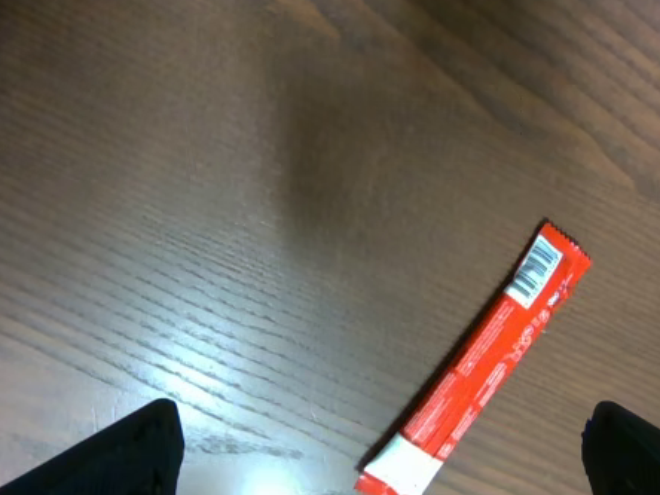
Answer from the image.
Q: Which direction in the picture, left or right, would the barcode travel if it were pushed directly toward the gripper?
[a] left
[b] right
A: a
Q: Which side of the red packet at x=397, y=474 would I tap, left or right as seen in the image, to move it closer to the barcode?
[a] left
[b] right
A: a
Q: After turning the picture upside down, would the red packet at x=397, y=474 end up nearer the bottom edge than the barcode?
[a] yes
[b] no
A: b
